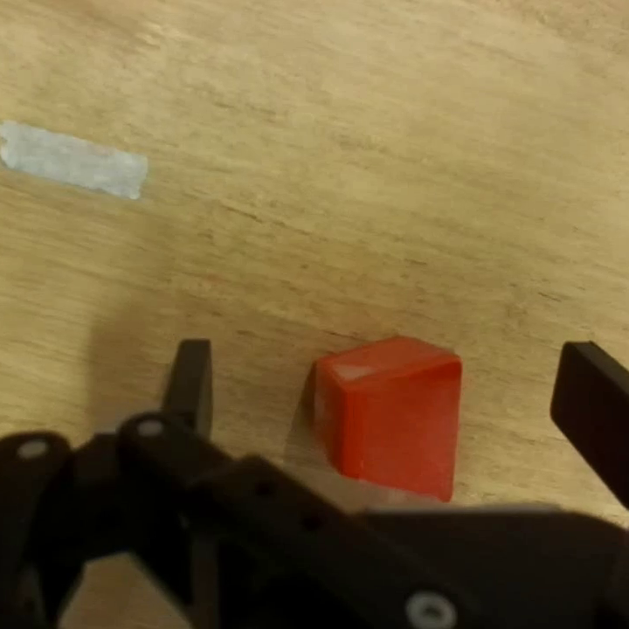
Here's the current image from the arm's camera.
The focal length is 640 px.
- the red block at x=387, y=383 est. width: 4.1 centimeters
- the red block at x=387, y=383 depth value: 17.1 centimeters
